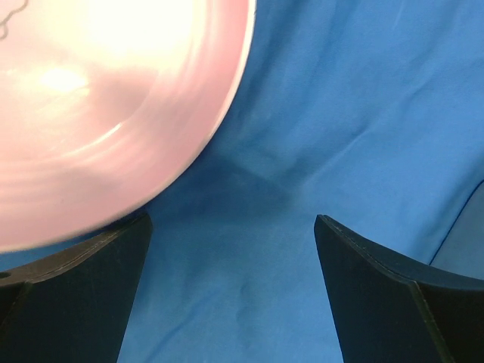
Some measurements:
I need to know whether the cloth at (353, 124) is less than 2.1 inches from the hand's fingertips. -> no
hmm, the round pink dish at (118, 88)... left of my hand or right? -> Left, judging by the image.
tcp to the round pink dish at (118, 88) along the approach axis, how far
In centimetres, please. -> It's 3.3 centimetres.
